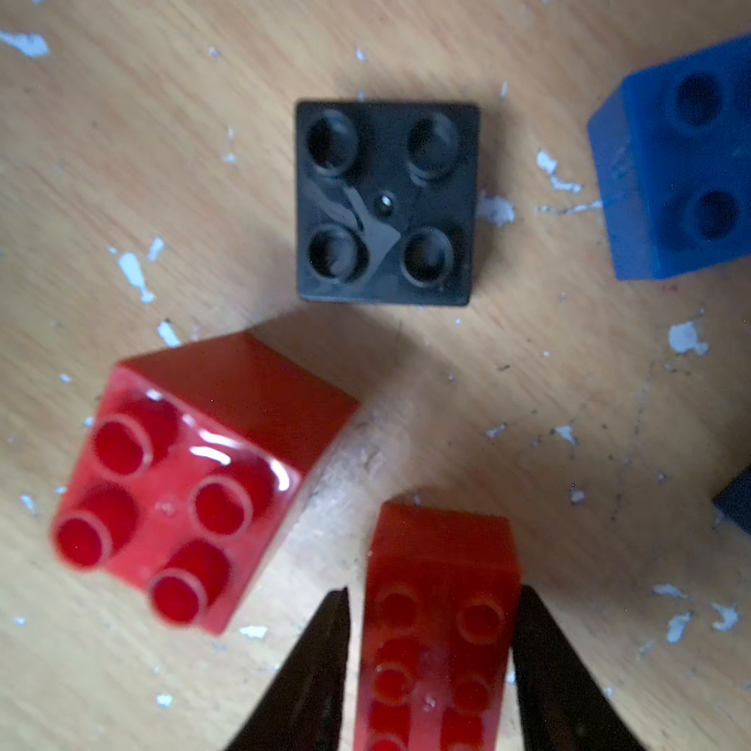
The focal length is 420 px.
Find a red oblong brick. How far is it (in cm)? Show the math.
Pixel: (437, 566)
Opposite edges: (362, 626), (513, 637)
Size in pixels = √((513 - 362)² + (637 - 626)²) = 151 px
Real size ≈ 2.9 cm
Distance from the camera = focal length · real size / size in pixels = 420 · 2.9 / 151 = 8.1 cm
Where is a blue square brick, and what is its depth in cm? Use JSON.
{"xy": [720, 144], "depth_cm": 6.8}
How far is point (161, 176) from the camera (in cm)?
9.1
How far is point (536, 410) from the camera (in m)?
0.095
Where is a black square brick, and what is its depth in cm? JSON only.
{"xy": [388, 201], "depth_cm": 7.1}
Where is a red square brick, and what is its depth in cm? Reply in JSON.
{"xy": [194, 494], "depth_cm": 5.8}
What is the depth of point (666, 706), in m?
0.108
